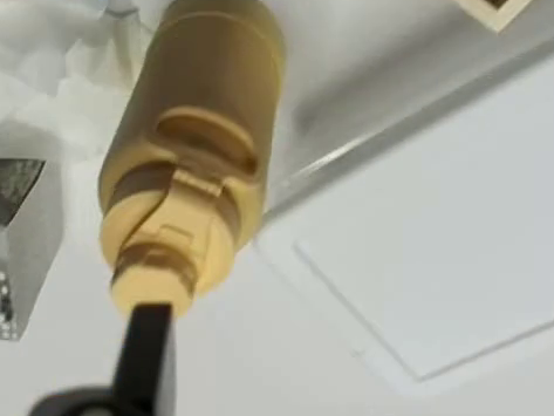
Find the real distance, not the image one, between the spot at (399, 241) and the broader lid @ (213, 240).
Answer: 18.9 cm.
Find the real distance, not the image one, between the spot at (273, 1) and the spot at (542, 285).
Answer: 26.4 cm.
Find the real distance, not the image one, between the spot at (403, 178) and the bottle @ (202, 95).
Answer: 15.2 cm.
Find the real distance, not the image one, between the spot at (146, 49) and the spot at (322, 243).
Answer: 18.8 cm.
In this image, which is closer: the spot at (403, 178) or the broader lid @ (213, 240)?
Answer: The broader lid @ (213, 240).
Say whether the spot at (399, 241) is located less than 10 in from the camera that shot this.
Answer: No.
